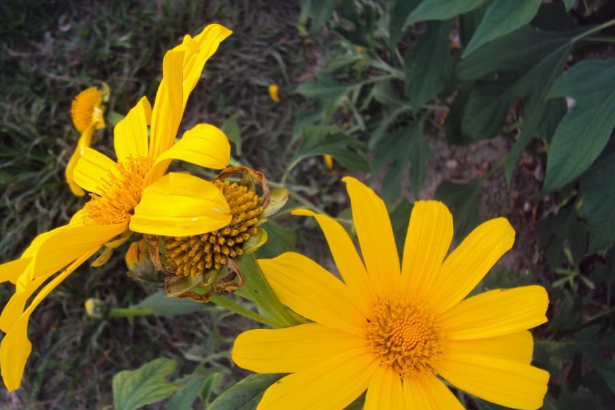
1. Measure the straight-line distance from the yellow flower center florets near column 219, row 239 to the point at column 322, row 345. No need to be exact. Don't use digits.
fifty-seven millimetres
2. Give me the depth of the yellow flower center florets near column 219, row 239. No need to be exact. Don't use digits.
two hundred forty-one millimetres
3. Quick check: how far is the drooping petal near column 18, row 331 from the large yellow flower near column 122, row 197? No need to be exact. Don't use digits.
fifty-three millimetres
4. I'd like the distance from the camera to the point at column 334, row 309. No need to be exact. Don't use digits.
two hundred seventy-six millimetres
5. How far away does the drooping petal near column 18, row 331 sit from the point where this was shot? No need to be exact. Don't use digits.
two hundred fifty-four millimetres
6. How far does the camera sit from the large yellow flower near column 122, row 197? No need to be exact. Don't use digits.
two hundred sixty-four millimetres
